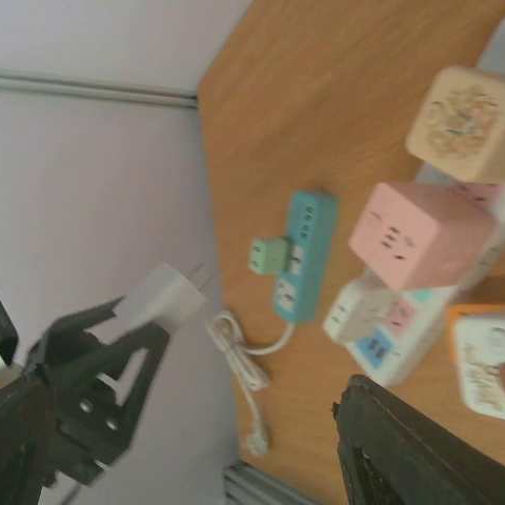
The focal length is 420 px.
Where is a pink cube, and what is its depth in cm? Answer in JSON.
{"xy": [420, 236], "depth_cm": 26.7}
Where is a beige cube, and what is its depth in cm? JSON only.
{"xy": [471, 130], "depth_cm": 23.3}
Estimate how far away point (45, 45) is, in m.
0.659
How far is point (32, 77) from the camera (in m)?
0.727
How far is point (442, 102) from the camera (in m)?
0.249
